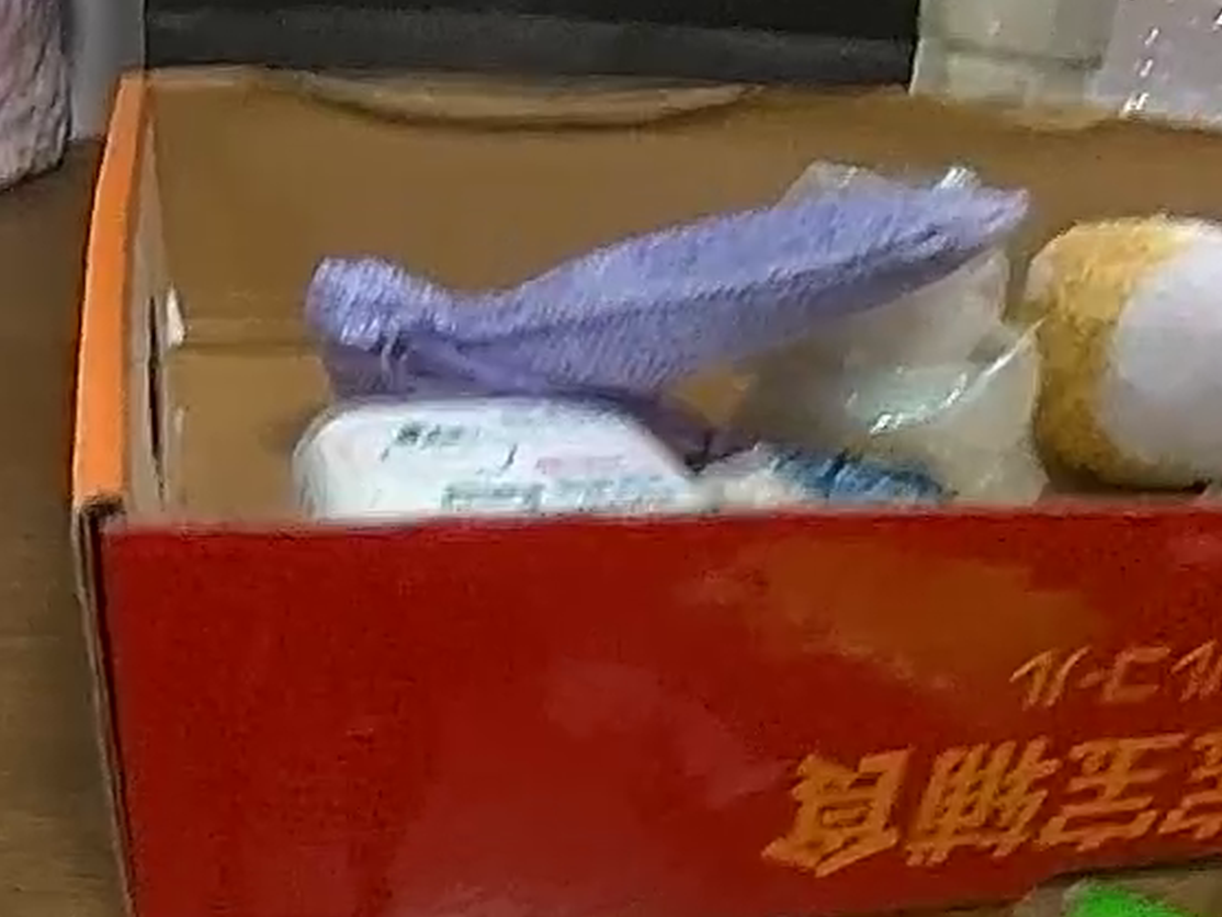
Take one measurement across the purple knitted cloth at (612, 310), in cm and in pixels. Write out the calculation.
Actual size: about 12.6 cm
Edge pixels: (323, 355), (978, 255)
Size in the image = sqrt((978 - 323)^2 + (355 - 255)^2) = 663 px
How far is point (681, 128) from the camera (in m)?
0.388
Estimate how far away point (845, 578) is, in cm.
19.3
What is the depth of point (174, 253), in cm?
39.0
